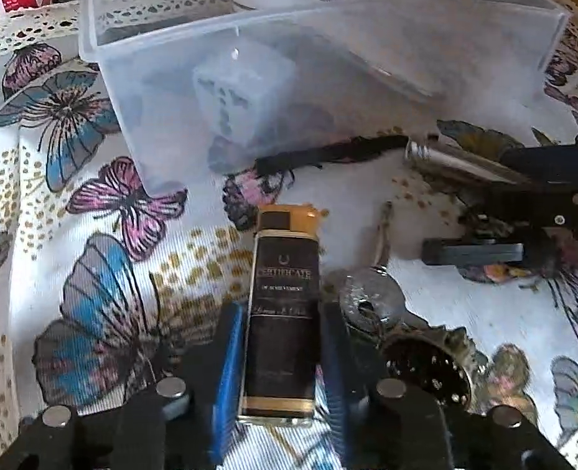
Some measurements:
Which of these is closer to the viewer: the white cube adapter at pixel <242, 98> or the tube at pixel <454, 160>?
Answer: The white cube adapter
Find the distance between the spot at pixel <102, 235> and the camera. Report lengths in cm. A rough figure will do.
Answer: Roughly 14 centimetres
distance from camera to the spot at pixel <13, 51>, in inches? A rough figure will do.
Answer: Roughly 7 inches
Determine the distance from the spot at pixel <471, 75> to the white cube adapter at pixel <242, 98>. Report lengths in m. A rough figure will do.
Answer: Roughly 0.13 metres
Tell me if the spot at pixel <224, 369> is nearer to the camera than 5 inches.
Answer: Yep
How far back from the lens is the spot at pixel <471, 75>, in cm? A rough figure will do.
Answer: Roughly 18 centimetres
